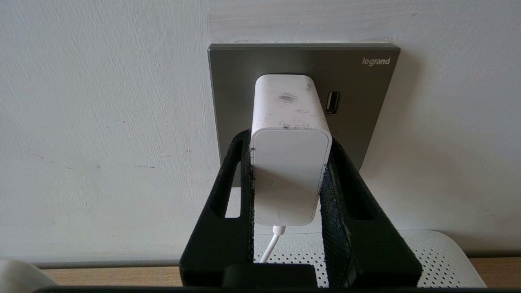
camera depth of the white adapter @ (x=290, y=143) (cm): 9.4
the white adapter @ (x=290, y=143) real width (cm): 2.8
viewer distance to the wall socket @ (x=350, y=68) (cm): 12.1
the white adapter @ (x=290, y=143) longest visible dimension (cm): 6.7
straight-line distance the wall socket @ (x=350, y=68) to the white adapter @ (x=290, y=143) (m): 0.054
